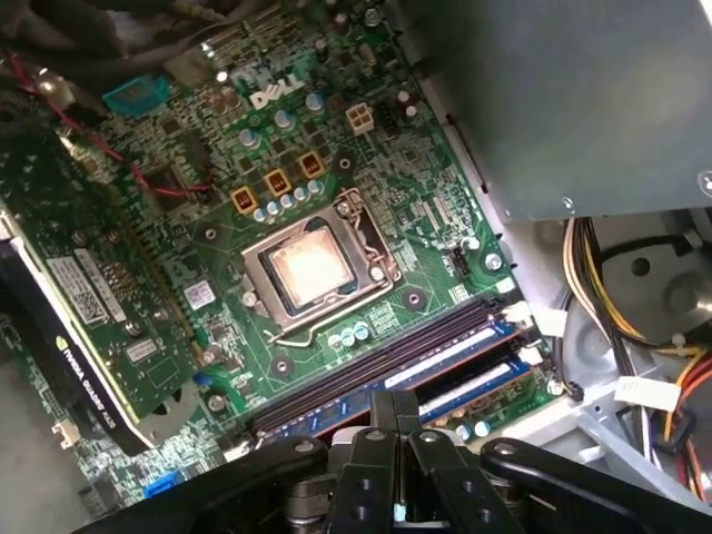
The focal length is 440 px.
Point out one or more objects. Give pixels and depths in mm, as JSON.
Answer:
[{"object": "processor socket", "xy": [313, 268], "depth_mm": 214}]

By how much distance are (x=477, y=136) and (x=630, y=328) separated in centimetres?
12.4

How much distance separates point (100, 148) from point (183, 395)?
128 millimetres

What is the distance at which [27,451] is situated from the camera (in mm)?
207

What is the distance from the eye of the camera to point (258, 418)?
221mm

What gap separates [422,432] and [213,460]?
0.149 metres

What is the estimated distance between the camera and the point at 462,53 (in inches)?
6.86

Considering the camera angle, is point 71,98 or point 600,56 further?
point 71,98

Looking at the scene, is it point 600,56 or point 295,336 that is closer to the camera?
point 600,56

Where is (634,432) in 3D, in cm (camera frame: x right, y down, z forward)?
(13.9, 8.0, 21.8)

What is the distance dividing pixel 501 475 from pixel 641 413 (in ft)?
0.501

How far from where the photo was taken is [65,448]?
224 mm

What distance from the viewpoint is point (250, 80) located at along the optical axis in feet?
0.697

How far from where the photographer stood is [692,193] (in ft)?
0.315

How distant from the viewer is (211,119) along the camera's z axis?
215mm

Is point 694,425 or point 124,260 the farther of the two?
point 694,425

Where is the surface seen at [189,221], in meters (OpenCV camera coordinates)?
(-0.083, -0.025, 0.218)

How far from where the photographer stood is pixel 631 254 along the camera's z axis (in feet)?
0.749
